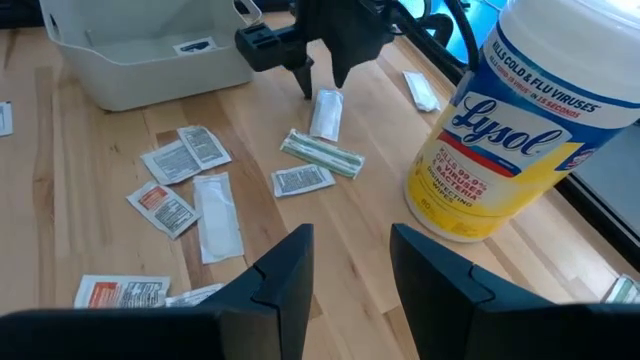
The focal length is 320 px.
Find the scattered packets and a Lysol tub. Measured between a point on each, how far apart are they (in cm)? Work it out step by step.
Scattered packets: pixel (174, 162), depth ≈ 31.5 cm
Lysol tub: pixel (505, 119), depth ≈ 20.8 cm
Difference in the image plane ≈ 26.5 cm
Depth difference = 31.5 − 20.8 = 10.7 cm
Total distance = √(difference in the image plane² + depth difference²) = √(26.5² + 10.7²) = 28.6 cm
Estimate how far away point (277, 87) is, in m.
0.410
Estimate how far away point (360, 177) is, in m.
0.345
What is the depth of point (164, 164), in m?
0.312
